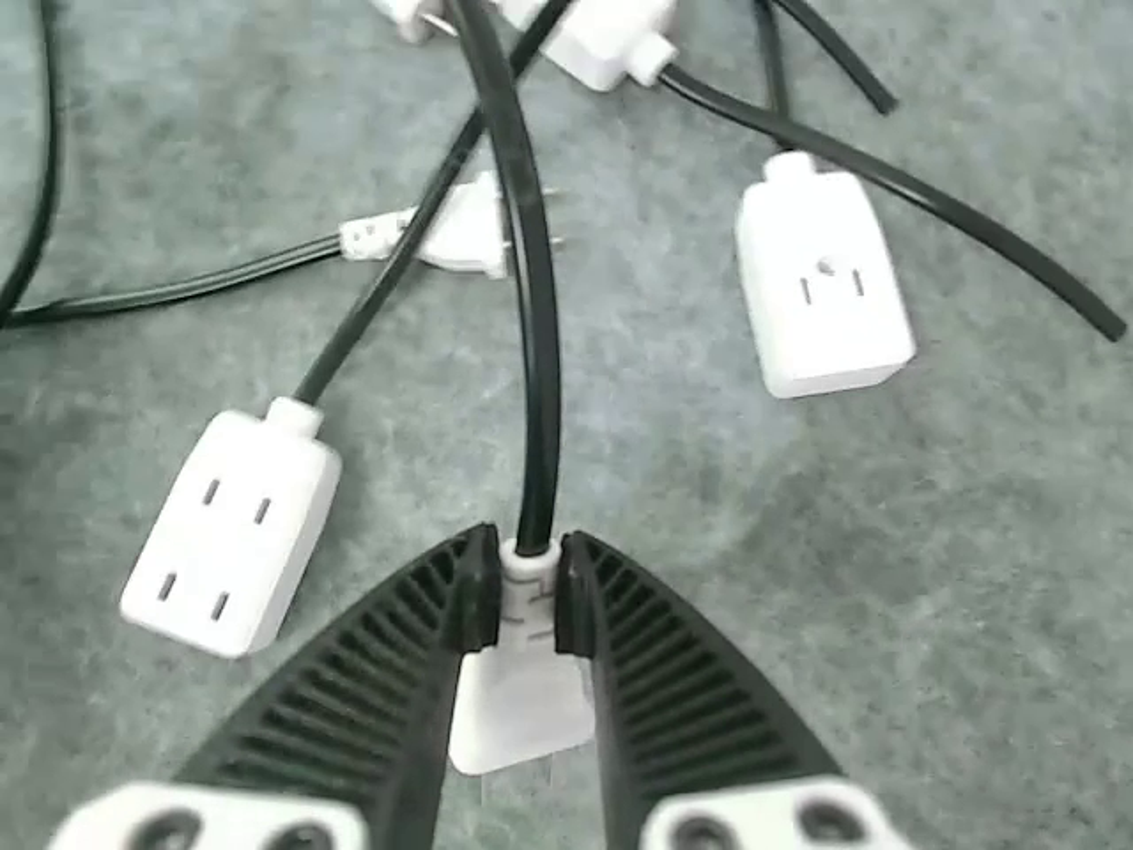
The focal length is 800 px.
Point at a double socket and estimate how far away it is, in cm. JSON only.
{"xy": [232, 532], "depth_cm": 17.1}
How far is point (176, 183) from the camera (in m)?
0.20
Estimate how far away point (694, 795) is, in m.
0.08
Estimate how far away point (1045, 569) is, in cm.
19.3
